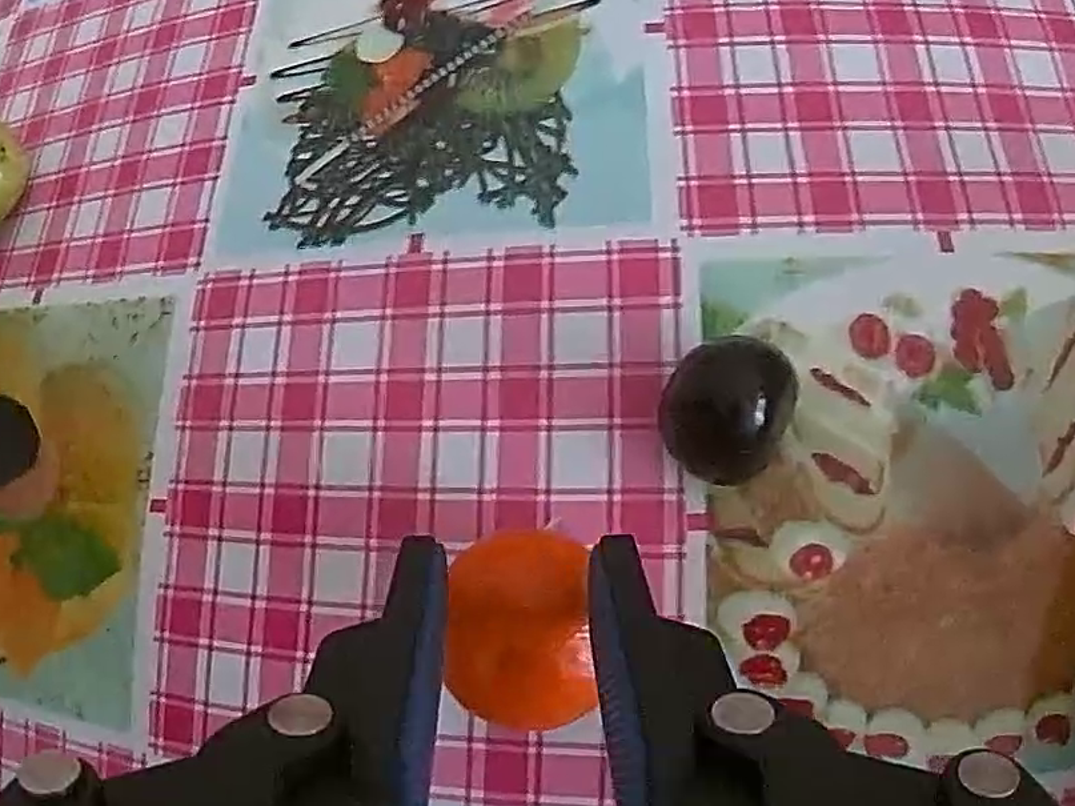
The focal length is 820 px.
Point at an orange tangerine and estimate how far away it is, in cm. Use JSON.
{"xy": [521, 642], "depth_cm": 11.9}
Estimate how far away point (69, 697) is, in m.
0.17
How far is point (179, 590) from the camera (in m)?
0.18
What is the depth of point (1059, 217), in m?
0.16
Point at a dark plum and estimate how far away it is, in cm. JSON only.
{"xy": [730, 409], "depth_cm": 14.0}
